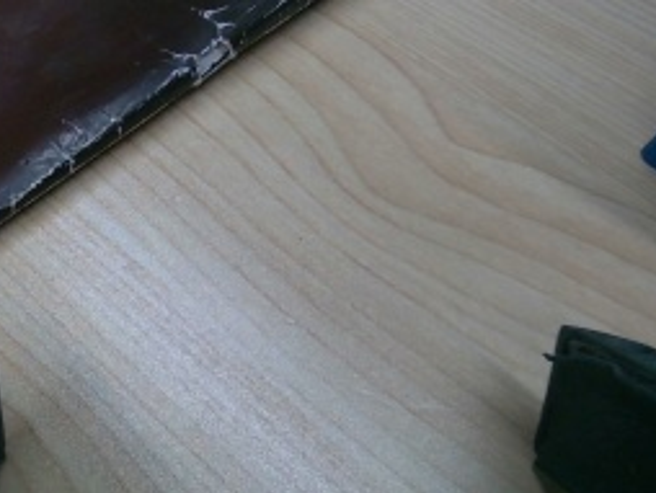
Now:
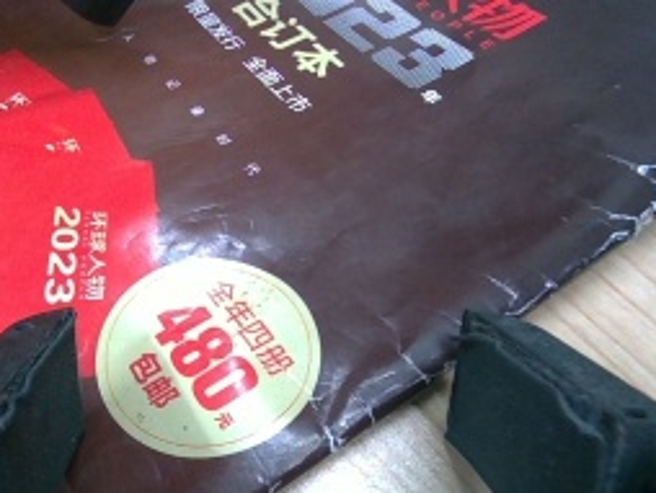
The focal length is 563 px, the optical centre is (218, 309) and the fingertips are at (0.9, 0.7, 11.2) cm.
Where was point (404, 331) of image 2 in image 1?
out of view
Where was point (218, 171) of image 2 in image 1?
out of view
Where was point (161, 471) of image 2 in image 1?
out of view
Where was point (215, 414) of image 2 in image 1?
out of view
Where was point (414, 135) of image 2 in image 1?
[29, 8]
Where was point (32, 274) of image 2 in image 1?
out of view
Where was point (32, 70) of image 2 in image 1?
out of view
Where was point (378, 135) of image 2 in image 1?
out of view
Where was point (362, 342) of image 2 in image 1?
out of view
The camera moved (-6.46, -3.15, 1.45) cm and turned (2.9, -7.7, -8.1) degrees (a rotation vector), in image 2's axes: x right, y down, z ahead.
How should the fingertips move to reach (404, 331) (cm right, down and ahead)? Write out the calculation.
Match in image 1: out of view, so can't triangulate
Depth ~ 10.8 cm
Right of the camera = (x - centre x) * depth / focal length = (404 - 218) * 10.8 / 563 = 3.6 cm
Down from the camera = (y - centre y) * depth / focal length = (331 - 309) * 10.8 / 563 = 0.4 cm
Offset = (right, down, depth) - fingertips = (3.6, 0.4, 10.8) - (0.9, 0.7, 11.2) = (2.7, -0.3, -0.4) cm
Between the fingers? maybe
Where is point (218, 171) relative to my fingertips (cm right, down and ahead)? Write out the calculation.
Match in image 1: out of view, so can't triangulate
Depth ~ 13.2 cm
Right of the camera = (x - centre x) * depth / focal length = (218 - 218) * 13.2 / 563 = 0.0 cm
Down from the camera = (y - centre y) * depth / focal length = (171 - 309) * 13.2 / 563 = -3.2 cm
Offset = (right, down, depth) - fingertips = (0.0, -3.2, 13.2) - (0.9, 0.7, 11.2) = (-0.9, -3.9, 2.0) cm
Between the fingers? no
